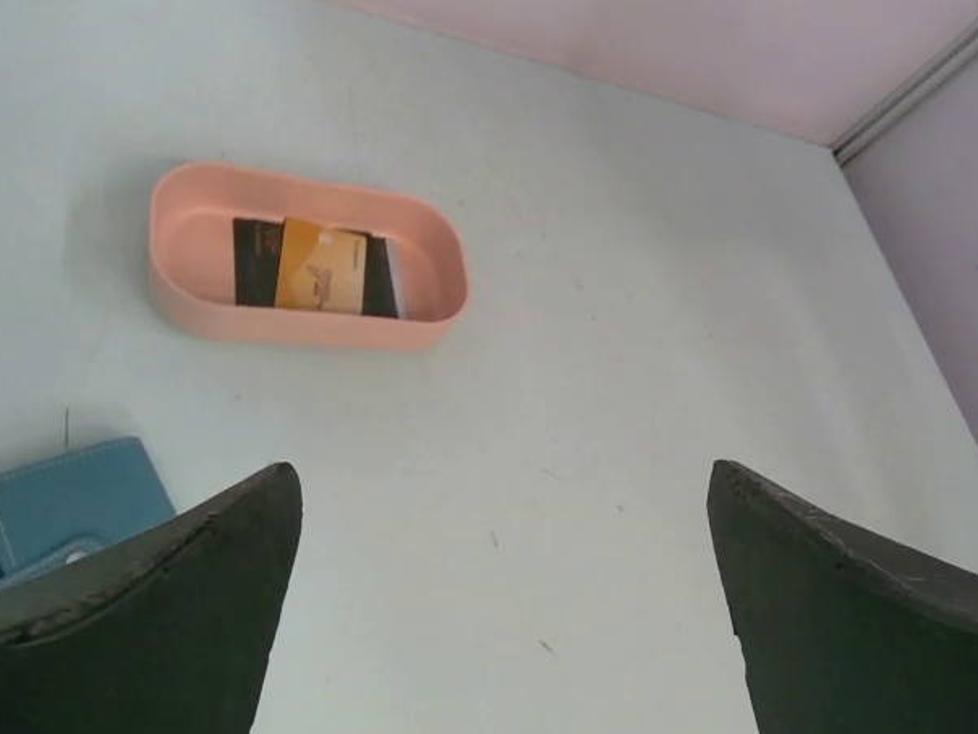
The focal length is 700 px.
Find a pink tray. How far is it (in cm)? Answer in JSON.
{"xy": [208, 193], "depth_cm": 42.2}
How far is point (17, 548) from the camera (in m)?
0.298
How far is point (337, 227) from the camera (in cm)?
47.0
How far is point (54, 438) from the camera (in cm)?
34.2
